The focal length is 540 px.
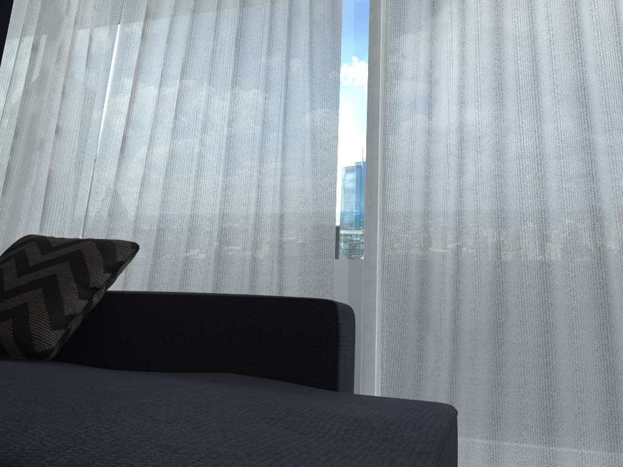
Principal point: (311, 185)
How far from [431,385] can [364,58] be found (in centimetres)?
130

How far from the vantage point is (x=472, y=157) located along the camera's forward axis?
6.16 feet

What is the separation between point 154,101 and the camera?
7.97ft

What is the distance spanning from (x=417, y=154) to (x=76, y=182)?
1492 mm

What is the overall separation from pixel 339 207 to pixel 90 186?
3.61 feet

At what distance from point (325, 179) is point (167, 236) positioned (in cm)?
68

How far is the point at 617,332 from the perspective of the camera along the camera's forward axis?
1.56 m

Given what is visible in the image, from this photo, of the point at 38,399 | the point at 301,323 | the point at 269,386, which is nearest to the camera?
the point at 38,399

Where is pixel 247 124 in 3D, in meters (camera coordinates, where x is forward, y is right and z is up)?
(2.23, -0.27, 0.25)

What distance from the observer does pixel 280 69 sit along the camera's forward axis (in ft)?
7.44

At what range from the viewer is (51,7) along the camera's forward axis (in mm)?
2719

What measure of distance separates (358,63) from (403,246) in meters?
0.84

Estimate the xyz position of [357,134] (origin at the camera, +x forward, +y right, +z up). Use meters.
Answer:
(2.17, 0.19, 0.21)

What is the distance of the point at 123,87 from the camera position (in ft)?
8.08

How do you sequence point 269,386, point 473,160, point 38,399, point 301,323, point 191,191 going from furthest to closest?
point 191,191 > point 473,160 > point 301,323 > point 269,386 > point 38,399

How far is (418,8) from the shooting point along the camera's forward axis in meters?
2.12

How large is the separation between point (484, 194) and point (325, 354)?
2.94ft

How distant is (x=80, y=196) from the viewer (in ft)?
7.72

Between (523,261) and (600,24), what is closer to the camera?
(523,261)

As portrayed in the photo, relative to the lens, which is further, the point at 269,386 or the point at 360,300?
the point at 360,300

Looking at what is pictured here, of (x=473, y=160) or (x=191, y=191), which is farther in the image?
(x=191, y=191)

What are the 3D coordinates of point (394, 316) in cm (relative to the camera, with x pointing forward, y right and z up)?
(179, 28, -44)

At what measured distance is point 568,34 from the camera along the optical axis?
72.6 inches
